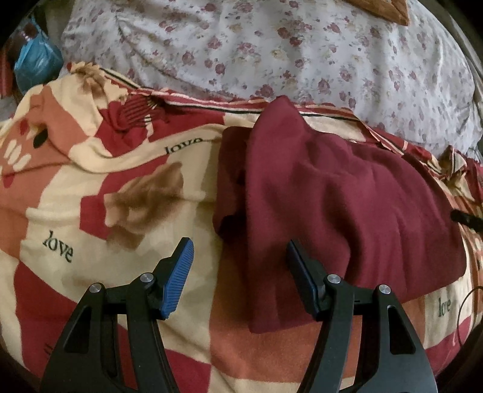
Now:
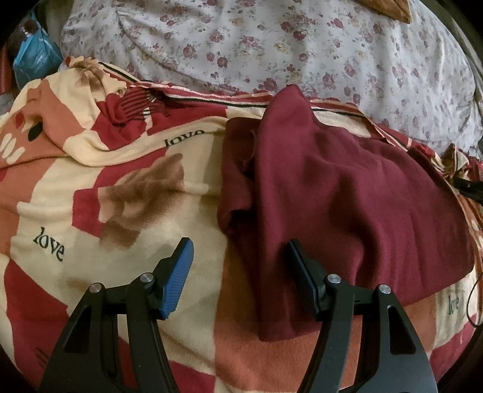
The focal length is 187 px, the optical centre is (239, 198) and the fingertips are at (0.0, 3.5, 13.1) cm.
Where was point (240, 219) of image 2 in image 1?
[233, 223]
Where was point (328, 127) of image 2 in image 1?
[320, 134]
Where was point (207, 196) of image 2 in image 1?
[204, 203]
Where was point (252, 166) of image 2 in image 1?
[244, 175]
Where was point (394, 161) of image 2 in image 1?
[386, 166]
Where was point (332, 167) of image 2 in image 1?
[322, 173]
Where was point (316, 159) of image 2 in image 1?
[306, 166]
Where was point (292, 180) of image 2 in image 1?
[283, 186]
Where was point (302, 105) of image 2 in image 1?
[293, 114]
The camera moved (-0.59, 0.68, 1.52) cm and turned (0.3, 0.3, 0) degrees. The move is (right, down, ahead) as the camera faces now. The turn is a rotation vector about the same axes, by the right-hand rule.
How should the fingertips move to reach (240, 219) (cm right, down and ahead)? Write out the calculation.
Match in image 1: (233, 223)
Lens distortion: small
Without the rotation = (233, 223) rotated by (-0.3, -0.3, 0) degrees = (232, 224)
Parallax in x = 232 - 240 = -8 px, too small to triangulate
Depth: about 13.7 cm
Right of the camera = (x - centre x) * depth / focal length = (240 - 239) * 13.7 / 187 = 0.1 cm
Down from the camera = (y - centre y) * depth / focal length = (219 - 198) * 13.7 / 187 = 1.5 cm
From the fingertips = (right, down, depth) - fingertips = (0.1, 1.5, 13.7) - (0.0, 3.5, 13.1) = (0.1, -2.0, 0.6) cm
Between the fingers? maybe
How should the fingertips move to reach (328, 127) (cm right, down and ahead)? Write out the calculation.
Match in image 1: (320, 134)
Lens distortion: too large to triangulate
Depth: about 20.0 cm
Right of the camera: about 11.0 cm
Down from the camera: about -8.7 cm
From the fingertips = (right, down, depth) - fingertips = (11.0, -8.7, 20.0) - (0.0, 3.5, 13.1) = (11.0, -12.2, 6.9) cm
Between the fingers? no
